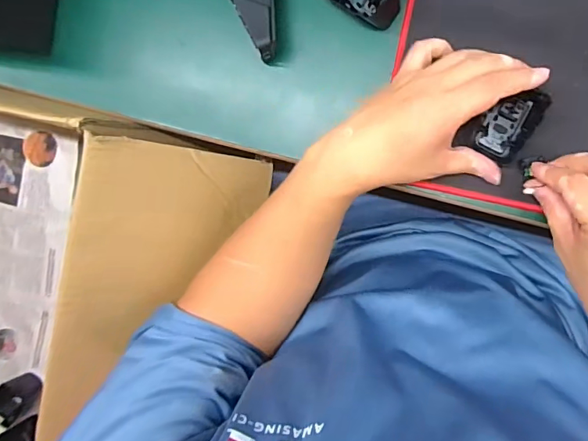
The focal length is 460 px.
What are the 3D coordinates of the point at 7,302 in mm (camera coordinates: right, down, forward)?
(-369, 103, 698)

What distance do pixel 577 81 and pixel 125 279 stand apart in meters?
0.442

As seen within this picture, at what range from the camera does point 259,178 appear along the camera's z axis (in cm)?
50.2

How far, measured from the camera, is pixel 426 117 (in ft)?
1.045

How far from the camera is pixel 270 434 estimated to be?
28.9 cm

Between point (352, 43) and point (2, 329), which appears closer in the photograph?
point (352, 43)

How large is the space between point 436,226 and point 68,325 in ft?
1.214

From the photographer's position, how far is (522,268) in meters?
0.459

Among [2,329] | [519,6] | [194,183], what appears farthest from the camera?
[2,329]

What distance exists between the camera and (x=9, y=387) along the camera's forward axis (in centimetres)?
67.3

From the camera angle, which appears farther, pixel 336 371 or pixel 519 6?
pixel 519 6

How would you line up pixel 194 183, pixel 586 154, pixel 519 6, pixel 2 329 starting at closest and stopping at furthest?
1. pixel 586 154
2. pixel 519 6
3. pixel 194 183
4. pixel 2 329

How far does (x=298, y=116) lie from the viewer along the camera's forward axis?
1.386ft

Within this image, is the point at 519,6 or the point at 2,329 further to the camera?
the point at 2,329

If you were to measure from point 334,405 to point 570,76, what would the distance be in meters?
0.325

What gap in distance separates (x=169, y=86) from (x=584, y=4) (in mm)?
387

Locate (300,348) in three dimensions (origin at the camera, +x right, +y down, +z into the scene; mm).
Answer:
(9, 102, 383)

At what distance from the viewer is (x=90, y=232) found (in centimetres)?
42.3

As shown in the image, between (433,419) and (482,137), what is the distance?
231 millimetres

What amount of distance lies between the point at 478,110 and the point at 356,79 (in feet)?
0.413

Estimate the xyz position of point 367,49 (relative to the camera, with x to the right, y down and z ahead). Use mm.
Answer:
(68, -157, 398)

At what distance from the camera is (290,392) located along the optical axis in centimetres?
32.2

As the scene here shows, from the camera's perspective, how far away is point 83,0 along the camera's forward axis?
0.470 metres
